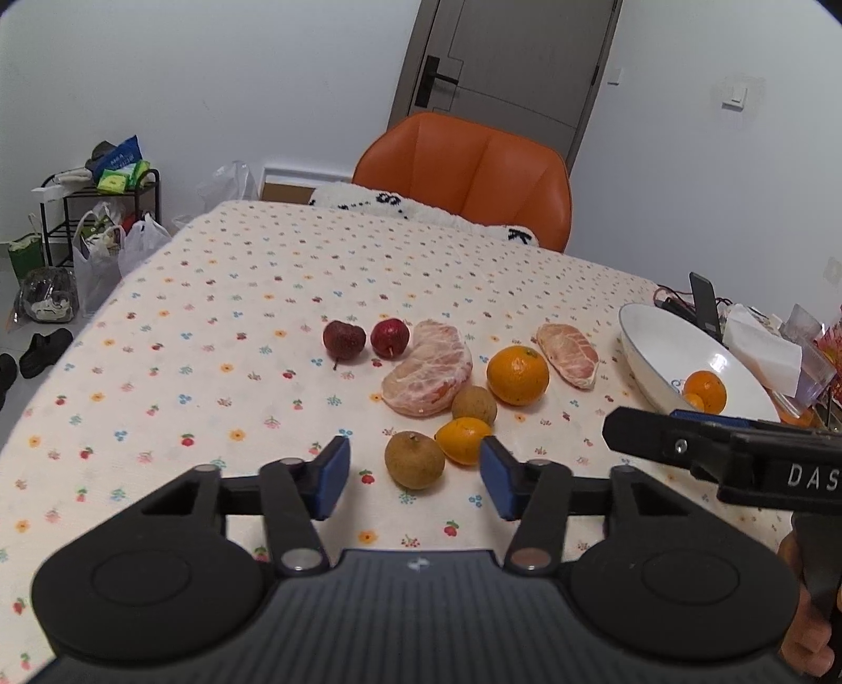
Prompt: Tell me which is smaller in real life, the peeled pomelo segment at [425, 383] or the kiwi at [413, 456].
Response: The kiwi.

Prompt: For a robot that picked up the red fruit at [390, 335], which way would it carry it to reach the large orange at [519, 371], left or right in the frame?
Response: Right.

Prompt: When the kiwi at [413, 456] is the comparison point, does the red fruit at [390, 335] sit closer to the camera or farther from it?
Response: Farther.

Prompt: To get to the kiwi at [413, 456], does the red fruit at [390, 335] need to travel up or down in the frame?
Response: Down.

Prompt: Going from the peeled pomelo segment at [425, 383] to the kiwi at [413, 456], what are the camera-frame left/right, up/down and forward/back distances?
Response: 0.6 cm left, 2.8 cm down, 4.9 cm back.

